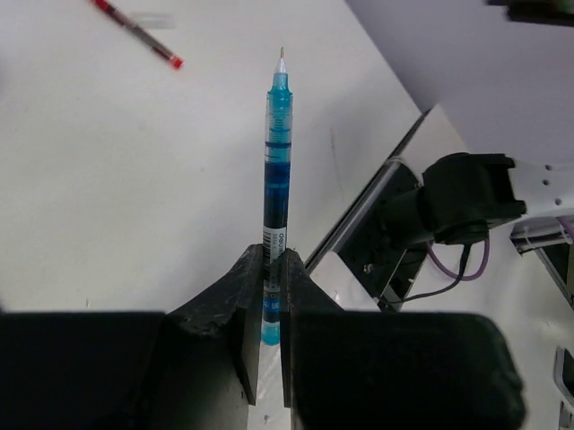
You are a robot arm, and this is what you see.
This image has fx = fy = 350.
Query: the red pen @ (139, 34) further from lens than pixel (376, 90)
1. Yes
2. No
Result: 2. No
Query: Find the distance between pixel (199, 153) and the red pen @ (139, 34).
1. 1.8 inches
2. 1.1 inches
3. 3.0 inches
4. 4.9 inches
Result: 4. 4.9 inches
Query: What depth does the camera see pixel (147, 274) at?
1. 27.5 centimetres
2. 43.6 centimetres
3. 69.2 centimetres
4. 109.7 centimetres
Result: 1. 27.5 centimetres
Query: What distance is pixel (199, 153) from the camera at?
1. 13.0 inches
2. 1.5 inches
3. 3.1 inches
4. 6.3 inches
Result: 1. 13.0 inches
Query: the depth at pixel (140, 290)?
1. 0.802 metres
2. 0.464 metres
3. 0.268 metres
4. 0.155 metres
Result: 3. 0.268 metres
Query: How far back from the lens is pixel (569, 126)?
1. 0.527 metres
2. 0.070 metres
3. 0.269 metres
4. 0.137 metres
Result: 1. 0.527 metres
